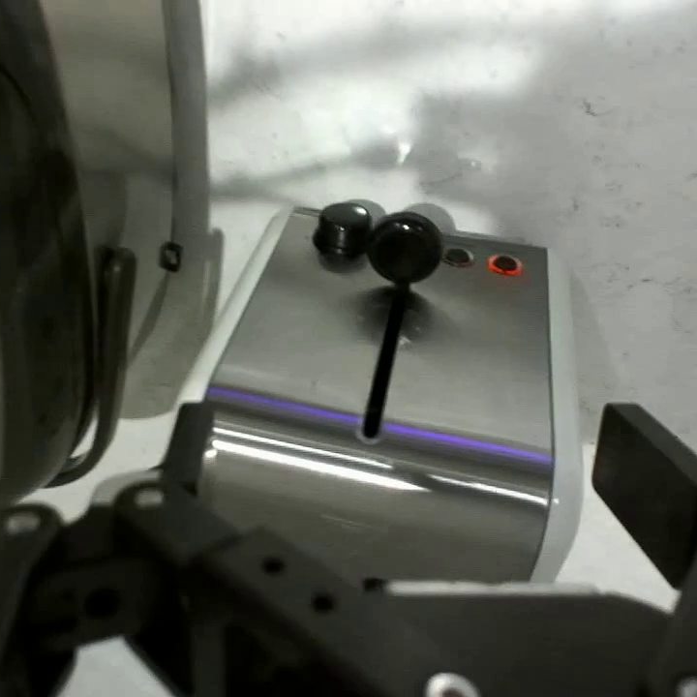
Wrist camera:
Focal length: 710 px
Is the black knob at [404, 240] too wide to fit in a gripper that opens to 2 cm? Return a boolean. True
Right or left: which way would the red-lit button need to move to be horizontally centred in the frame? Left
